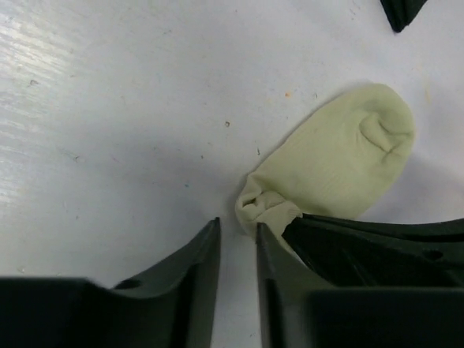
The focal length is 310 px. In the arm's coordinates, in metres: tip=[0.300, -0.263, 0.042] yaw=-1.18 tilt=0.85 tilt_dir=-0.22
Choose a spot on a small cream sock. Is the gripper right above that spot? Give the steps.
Small cream sock: pixel (340, 161)
Where the gripper would land: (209, 212)
Gap right in the image ≈ 0.090 m
Gap up in the image ≈ 0.026 m
Image right, in the arm's axes = (cos(yaw), sin(yaw)) = (cos(-1.18), sin(-1.18)) = (0.381, -0.925)
Image up, in the arm's axes = (-sin(yaw), cos(yaw)) = (0.925, 0.381)
Move = gap right · image right + gap up · image up = 0.090 · (0.381, -0.925) + 0.026 · (0.925, 0.381) = (0.058, -0.073) m
New position = tip + move = (0.300, -0.263) + (0.058, -0.073) = (0.358, -0.336) m
Length of the move = √(0.058² + (-0.073)²) = 0.093 m
Lined up (within 0.02 m)? 0.093 ≥ 0.02, so no
